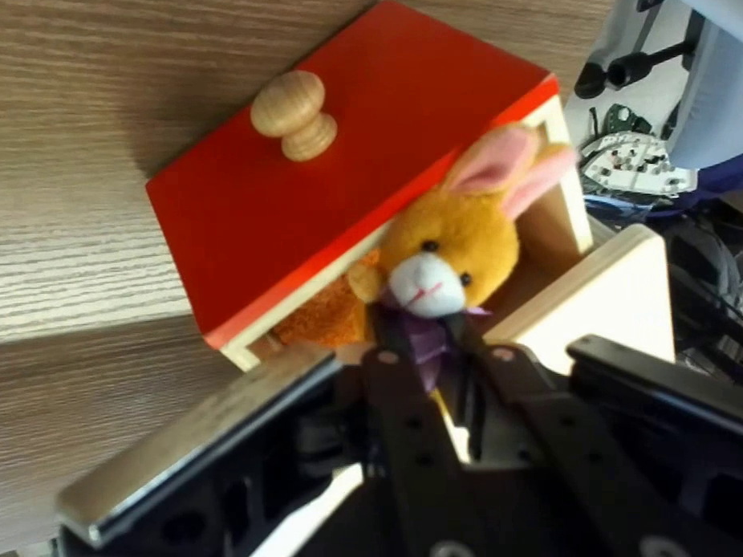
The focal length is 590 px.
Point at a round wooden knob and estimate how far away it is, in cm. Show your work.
Pixel: (289, 118)
Edges: (267, 84), (328, 144)
Apparent size = sqrt((328 - 267)**2 + (144 - 84)**2) = 86 px
Physical size ~ 2.7 cm
Depth = focal length * physical size / apparent size = 590 * 2.7 / 86 = 18.5 cm
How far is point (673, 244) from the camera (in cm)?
170.9
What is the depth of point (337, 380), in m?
0.127
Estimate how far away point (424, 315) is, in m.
0.155
